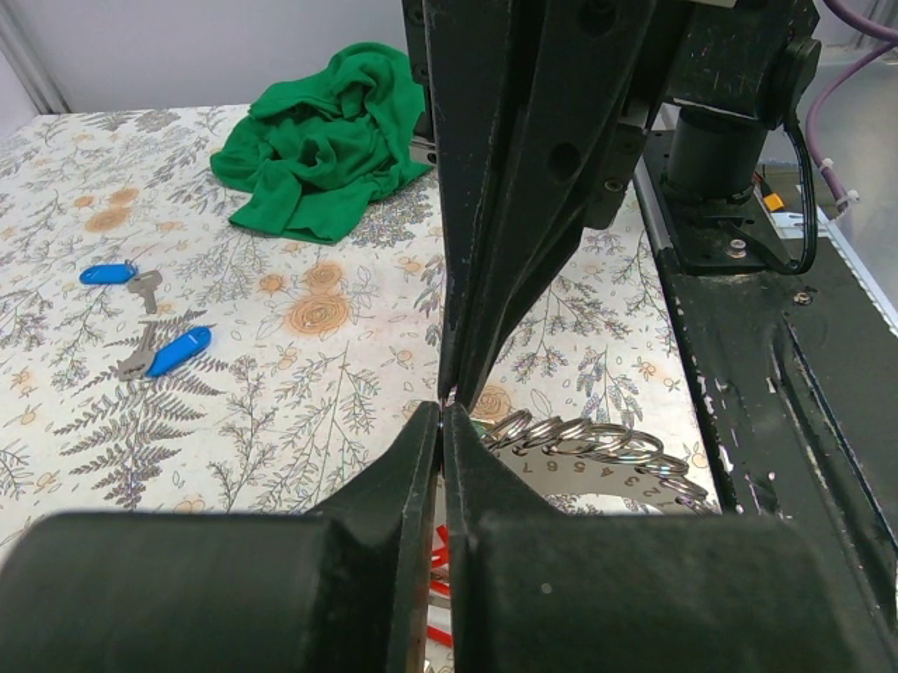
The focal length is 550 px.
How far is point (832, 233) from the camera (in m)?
0.39
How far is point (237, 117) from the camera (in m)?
0.63
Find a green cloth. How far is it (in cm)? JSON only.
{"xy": [319, 147], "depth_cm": 46.4}
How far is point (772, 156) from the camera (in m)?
0.47
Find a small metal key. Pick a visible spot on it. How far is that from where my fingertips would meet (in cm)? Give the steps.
Where the fingertips would meet: pixel (438, 411), depth: about 14.9 cm
Small metal key: pixel (135, 365), depth: about 35.5 cm
Ahead = object depth - fingertip depth = 35.5 - 14.9 = 20.6 cm
Right of the fingertips: about -20.4 cm
Down from the fingertips: about -0.4 cm
Straight-line distance = sqrt(ahead^2 + right^2 + down^2) = sqrt(20.6^2 + (-20.4)^2 + (-0.4)^2) = 29.0 cm
